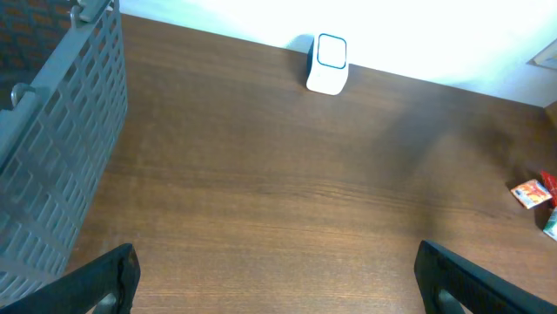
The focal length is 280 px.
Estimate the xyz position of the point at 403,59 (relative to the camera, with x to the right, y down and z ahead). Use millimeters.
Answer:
(344, -272, 782)

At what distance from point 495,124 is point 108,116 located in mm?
977

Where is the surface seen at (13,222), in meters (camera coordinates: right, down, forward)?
(-0.221, 0.054, 0.233)

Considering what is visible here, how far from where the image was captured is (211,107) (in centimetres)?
58.7

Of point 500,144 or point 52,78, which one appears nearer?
point 52,78

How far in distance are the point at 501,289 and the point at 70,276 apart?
0.103 metres

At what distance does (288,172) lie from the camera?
55.6cm

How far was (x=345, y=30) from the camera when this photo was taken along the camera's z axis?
27.92 inches

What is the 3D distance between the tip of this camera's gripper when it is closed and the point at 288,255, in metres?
0.400

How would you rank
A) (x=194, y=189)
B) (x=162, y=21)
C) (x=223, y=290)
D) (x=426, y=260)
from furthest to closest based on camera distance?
(x=162, y=21) → (x=194, y=189) → (x=223, y=290) → (x=426, y=260)

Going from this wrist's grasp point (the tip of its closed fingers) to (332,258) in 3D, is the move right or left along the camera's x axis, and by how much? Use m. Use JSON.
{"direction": "right", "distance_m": 0.092}

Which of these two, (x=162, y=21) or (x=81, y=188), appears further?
(x=162, y=21)

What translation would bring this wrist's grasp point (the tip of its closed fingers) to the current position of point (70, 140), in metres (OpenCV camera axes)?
(-0.221, -0.051, 0.202)

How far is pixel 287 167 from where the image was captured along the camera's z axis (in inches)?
22.04

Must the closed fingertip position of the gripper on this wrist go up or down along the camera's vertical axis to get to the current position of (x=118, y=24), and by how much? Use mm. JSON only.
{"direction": "up", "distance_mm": 204}

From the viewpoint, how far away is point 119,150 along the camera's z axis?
490 millimetres

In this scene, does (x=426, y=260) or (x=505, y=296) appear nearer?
(x=505, y=296)

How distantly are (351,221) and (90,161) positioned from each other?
0.437 metres

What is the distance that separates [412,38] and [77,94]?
747 millimetres

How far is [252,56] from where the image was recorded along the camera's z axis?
27.50 inches

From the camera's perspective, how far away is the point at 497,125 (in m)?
0.824

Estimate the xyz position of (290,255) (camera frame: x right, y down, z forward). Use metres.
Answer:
(0.018, 0.165, 0.474)

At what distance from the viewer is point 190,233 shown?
17.74 inches

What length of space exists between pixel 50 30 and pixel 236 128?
1.108 feet

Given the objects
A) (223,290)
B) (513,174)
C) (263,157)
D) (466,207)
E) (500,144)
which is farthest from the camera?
(500,144)

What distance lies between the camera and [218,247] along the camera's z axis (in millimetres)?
452

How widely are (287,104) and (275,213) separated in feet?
0.864
